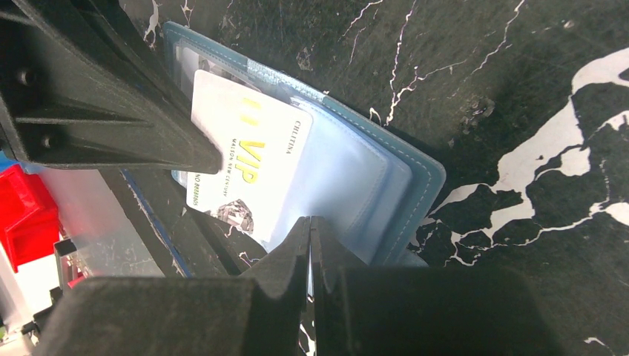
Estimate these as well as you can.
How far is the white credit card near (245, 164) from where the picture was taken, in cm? 15.8 centimetres.
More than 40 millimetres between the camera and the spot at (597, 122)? yes
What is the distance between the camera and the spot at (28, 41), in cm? Estimated at 11.9 centimetres.
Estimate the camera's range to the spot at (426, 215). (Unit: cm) Roughly 12.3 centimetres.
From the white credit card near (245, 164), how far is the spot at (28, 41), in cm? Around 9.4 centimetres.
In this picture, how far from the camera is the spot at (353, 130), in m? I'd say 0.124 metres.
